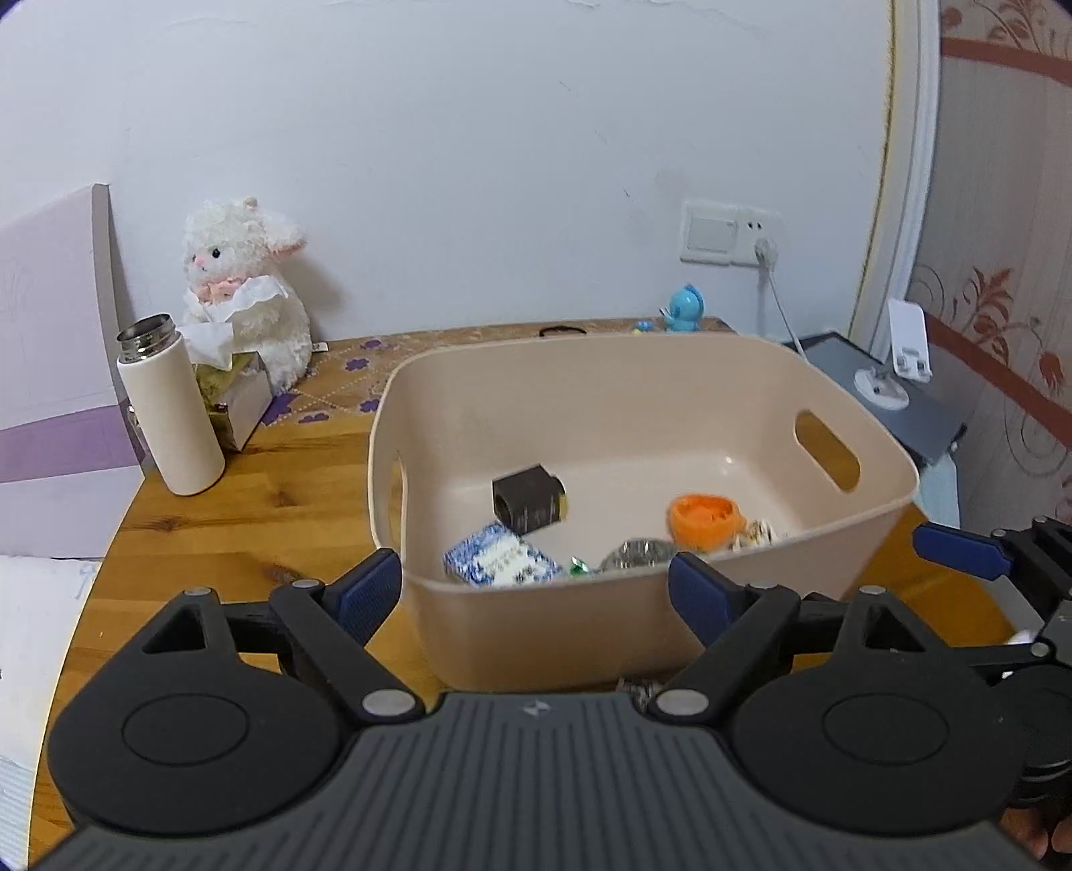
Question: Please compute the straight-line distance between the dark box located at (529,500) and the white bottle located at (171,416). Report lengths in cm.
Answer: 30.8 cm

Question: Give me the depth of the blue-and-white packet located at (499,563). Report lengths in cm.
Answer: 30.5 cm

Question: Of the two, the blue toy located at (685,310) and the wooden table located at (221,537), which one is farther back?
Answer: The blue toy

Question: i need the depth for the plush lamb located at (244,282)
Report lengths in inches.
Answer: 18.1 in

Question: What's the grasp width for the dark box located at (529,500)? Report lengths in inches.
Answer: 2.1 in

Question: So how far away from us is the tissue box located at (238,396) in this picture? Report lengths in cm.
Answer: 43.0 cm

